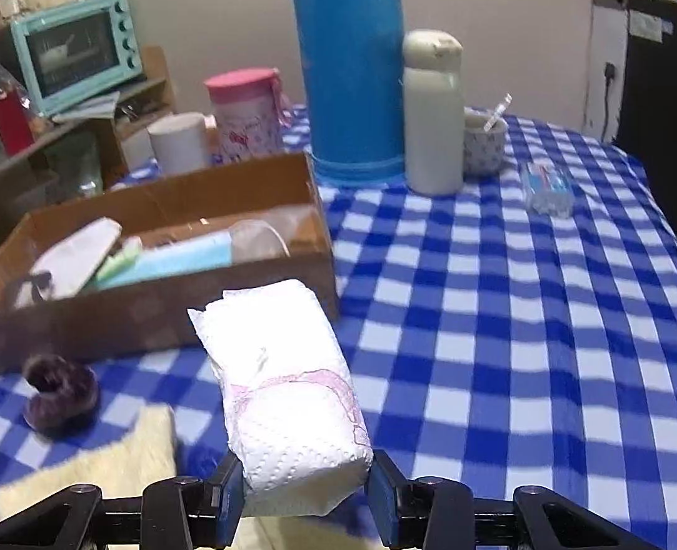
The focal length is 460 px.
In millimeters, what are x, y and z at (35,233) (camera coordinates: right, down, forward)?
(-360, -63, 476)

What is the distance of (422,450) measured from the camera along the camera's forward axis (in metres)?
0.261

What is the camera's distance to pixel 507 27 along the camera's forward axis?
40.47 inches

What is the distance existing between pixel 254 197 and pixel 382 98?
0.186m

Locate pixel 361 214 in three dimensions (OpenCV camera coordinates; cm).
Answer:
(2.5, -6.6, 50.1)

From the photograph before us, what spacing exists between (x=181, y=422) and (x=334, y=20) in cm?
43.0

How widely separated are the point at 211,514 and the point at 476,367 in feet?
0.857

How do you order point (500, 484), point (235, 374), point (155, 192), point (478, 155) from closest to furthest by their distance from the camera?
point (235, 374), point (500, 484), point (155, 192), point (478, 155)

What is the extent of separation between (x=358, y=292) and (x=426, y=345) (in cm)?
8.2

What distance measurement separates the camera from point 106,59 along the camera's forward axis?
45.96 inches

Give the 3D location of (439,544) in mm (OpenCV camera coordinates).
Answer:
(17, 43, 65)

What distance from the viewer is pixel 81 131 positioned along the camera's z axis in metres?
1.117

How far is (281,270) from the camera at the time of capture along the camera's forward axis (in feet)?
1.060

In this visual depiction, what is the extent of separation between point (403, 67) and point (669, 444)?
1.434 feet

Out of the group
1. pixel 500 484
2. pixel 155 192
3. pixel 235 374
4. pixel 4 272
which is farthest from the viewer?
pixel 155 192

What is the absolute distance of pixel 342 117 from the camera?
530 mm

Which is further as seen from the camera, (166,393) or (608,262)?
(608,262)

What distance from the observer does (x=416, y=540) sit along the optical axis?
0.279 ft

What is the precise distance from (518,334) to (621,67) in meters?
0.761

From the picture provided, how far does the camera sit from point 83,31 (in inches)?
41.59

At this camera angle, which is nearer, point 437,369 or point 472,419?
point 472,419

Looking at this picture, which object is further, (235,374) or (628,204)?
(628,204)

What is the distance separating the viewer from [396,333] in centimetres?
34.7
